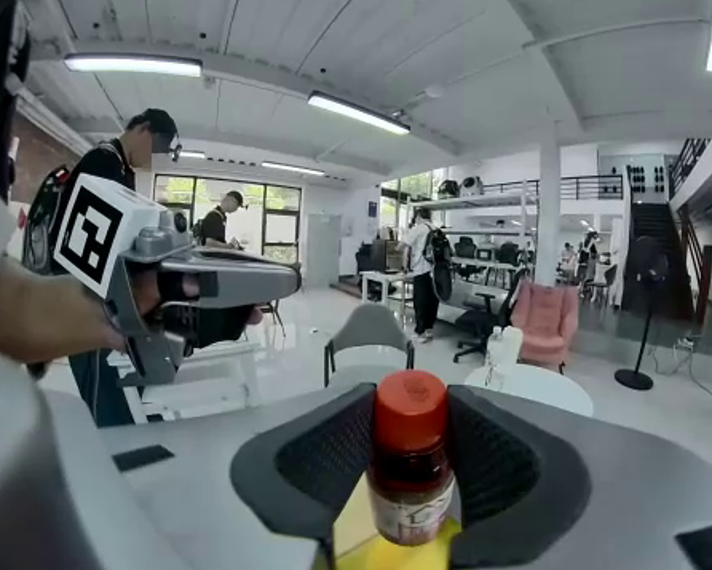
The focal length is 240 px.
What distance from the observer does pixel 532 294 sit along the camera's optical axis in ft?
7.021

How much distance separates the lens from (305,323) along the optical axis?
3812mm

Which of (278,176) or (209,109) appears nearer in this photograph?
(209,109)

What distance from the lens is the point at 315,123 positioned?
324.9cm

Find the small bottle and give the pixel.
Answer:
(411, 478)

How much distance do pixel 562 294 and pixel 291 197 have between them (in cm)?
582.7

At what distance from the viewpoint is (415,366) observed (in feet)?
7.506

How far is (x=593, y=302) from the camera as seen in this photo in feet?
10.498

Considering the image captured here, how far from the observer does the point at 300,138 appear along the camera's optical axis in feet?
12.499

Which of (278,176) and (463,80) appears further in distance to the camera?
(278,176)

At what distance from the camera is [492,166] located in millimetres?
4904

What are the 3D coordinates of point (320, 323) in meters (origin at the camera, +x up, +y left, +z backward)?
(-0.591, 0.562, -3.818)

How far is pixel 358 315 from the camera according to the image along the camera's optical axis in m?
1.593

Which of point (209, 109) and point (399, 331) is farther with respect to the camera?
point (209, 109)

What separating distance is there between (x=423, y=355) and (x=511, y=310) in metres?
1.039

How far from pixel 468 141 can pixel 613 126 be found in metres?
2.098

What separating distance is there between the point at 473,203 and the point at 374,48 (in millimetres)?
2329

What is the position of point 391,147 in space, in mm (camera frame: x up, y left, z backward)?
(2421, -554, -3877)
